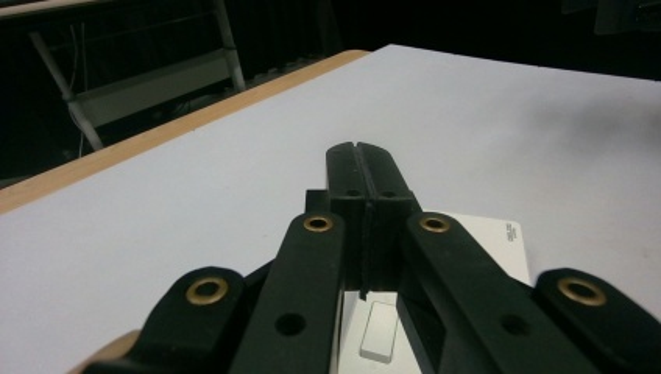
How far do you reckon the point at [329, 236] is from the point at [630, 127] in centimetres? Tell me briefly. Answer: 39.9 centimeters or so.
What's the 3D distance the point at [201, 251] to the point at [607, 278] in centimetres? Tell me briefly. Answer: roughly 26.5 centimeters
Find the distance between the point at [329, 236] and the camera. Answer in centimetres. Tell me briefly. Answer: Roughly 7.4 centimeters.
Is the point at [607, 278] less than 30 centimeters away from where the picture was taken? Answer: yes
